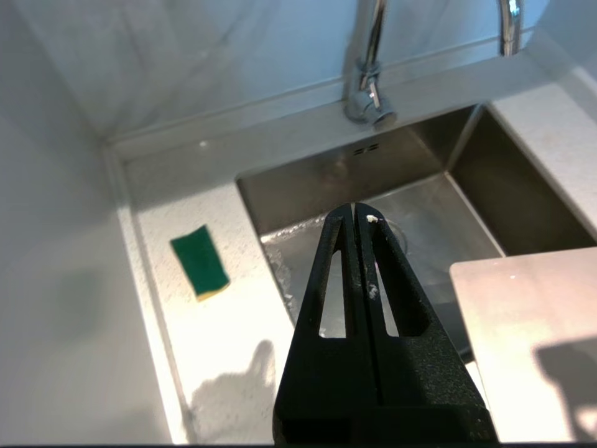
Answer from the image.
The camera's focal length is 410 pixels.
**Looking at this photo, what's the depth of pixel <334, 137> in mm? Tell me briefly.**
707 mm or so.

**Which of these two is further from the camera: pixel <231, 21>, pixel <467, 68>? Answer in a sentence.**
That would be pixel <467, 68>.

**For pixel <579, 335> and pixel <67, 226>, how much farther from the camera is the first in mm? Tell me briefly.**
Just about 149 mm.

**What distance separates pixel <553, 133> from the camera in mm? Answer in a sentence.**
Pixel <553, 133> sits about 718 mm away.

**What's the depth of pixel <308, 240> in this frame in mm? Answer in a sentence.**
I'd estimate 865 mm.

